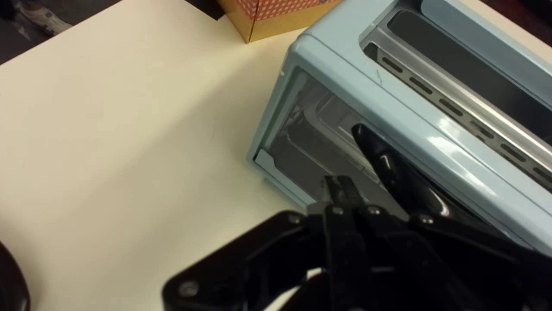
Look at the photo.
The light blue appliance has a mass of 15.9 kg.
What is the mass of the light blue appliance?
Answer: 15.9 kg
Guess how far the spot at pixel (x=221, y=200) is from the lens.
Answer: 0.347 m
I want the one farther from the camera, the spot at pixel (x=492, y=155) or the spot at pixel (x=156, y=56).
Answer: the spot at pixel (x=156, y=56)
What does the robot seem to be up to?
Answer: Perhaps opening or closing the appliance's front
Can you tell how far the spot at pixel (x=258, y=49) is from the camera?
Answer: 0.454 m
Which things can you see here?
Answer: A light blue appliance with a clear panel, a black gripper, a pale tabletop, a patterned box, part of a shoe and a dark rounded object at the left edge.
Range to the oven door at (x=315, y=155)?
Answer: 0.327 m
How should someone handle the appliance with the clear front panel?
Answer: Hold it steady and move its clear panel gently, making sure it's cool first.
